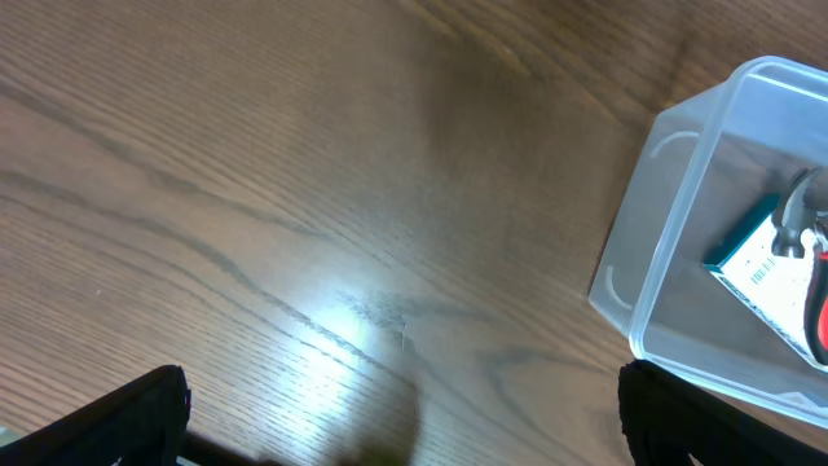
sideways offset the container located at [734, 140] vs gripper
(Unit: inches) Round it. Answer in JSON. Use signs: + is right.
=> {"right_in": 10}
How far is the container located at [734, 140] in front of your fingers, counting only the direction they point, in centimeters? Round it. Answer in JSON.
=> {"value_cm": 25}
